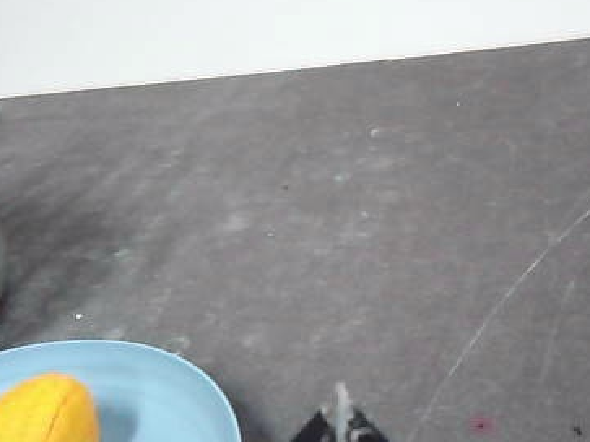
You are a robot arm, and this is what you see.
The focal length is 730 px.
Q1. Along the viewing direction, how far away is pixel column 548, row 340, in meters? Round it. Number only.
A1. 0.33

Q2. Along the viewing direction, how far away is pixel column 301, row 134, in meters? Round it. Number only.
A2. 0.61

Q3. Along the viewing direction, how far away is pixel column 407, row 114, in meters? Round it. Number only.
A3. 0.61

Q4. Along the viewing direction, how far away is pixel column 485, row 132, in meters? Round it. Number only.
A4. 0.55

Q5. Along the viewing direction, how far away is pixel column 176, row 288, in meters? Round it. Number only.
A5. 0.43

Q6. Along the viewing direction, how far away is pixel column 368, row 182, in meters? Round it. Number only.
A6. 0.51

